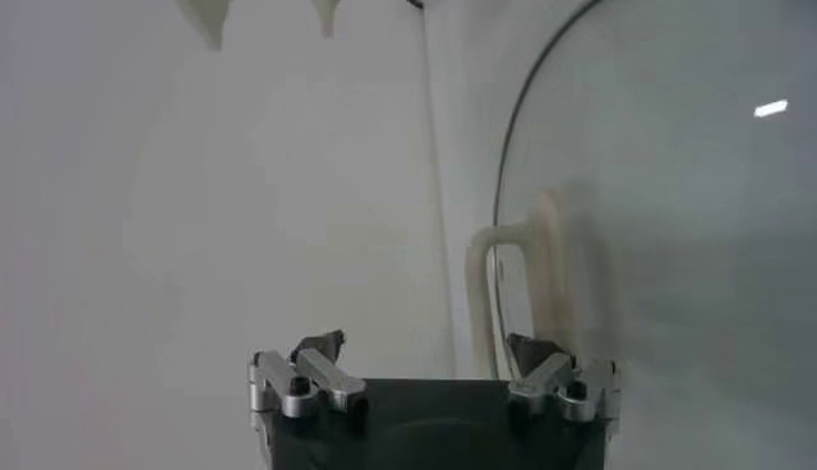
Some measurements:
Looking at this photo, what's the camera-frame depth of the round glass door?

Estimated at 16.1 cm.

